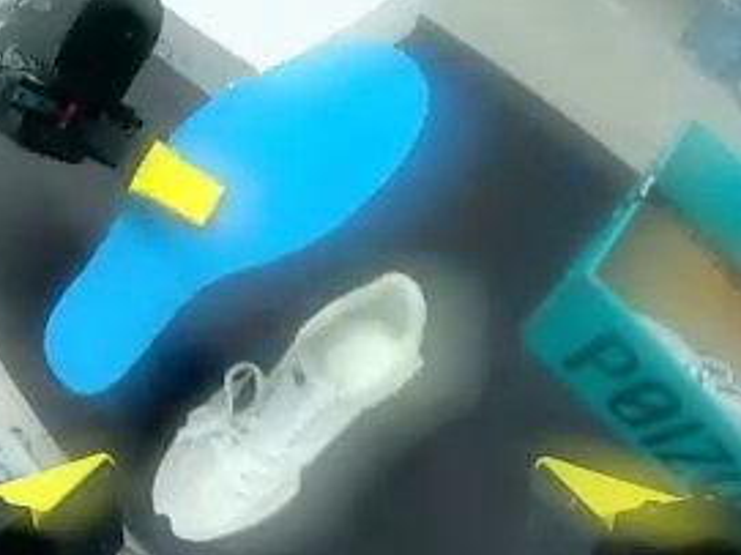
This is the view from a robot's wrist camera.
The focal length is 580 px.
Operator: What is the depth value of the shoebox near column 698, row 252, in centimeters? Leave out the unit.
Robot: 63
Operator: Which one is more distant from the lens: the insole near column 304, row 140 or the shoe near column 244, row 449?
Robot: shoe
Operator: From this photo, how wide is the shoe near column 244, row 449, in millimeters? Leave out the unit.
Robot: 92
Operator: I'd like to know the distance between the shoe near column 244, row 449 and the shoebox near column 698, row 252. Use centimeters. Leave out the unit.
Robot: 59
